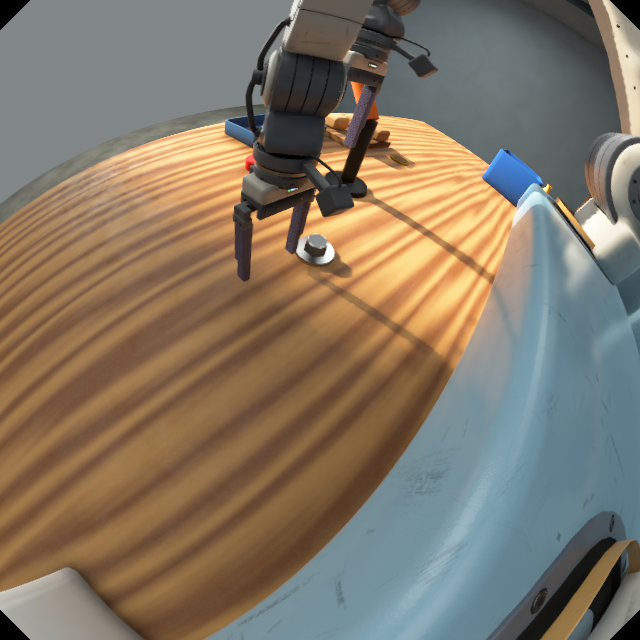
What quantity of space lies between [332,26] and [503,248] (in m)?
0.839

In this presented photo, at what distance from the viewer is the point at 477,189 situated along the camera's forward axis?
3.088 ft

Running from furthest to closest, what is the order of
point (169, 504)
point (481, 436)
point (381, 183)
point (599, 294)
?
point (381, 183) > point (169, 504) > point (599, 294) > point (481, 436)

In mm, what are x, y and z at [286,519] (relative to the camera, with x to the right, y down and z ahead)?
(-37, 221, 228)

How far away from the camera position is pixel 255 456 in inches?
10.16

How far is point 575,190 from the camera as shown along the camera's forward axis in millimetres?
1649

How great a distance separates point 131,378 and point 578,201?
12.406ft

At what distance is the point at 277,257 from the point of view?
412 mm

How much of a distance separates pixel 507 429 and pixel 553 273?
0.078m

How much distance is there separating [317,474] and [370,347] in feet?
0.621

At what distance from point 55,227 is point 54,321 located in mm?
269

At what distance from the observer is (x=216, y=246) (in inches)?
15.51

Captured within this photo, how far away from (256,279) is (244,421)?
0.206 metres

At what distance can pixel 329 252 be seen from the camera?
435 millimetres

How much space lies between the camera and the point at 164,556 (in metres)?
0.164

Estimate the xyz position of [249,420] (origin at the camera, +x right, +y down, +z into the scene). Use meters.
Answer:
(-0.081, 0.116, 0.278)

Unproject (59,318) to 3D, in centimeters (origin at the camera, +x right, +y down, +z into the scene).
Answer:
(-40.0, -0.2, 25.6)

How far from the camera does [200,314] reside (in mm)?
328

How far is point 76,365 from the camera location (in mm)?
239

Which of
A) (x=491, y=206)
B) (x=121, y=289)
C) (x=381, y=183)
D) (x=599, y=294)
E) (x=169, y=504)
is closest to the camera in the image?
(x=599, y=294)

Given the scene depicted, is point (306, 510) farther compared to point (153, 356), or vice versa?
point (153, 356)

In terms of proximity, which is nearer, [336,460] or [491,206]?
[336,460]

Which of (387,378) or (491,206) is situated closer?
(387,378)
